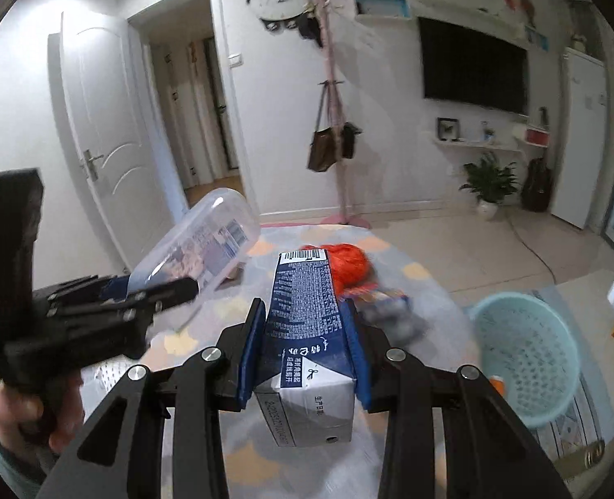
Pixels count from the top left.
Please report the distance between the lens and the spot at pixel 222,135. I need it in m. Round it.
~3.09 m.

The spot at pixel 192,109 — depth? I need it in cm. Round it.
~256 cm.

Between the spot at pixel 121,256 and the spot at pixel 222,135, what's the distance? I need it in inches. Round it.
~94 in.

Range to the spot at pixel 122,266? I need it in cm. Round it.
~137 cm.

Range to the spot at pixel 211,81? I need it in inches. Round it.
~102 in.

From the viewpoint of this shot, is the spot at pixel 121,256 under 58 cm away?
Nope.

